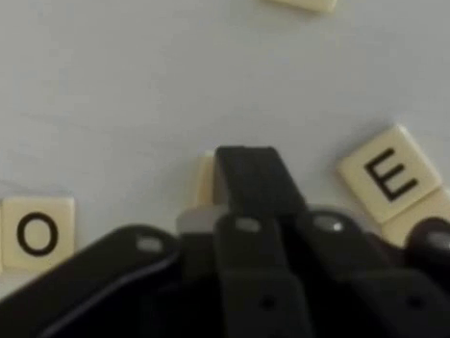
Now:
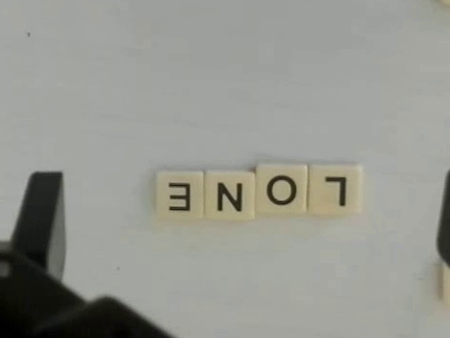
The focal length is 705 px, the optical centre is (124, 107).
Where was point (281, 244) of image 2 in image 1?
hidden
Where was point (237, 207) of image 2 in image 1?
out of view
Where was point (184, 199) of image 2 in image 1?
out of view
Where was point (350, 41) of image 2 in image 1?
[136, 39]
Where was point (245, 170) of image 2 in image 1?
out of view
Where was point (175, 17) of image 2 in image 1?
out of view
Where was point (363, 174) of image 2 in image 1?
hidden
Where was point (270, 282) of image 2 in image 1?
out of view
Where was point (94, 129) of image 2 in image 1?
out of view
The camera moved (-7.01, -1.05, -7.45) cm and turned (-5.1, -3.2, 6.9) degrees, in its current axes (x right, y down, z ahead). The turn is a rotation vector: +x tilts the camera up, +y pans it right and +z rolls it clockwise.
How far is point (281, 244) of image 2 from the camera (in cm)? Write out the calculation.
Match in image 1: hidden, so can't triangulate
Depth ≈ 27.4 cm
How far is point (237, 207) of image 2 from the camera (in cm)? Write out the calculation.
Match in image 1: out of view, so can't triangulate
Depth ≈ 27.1 cm
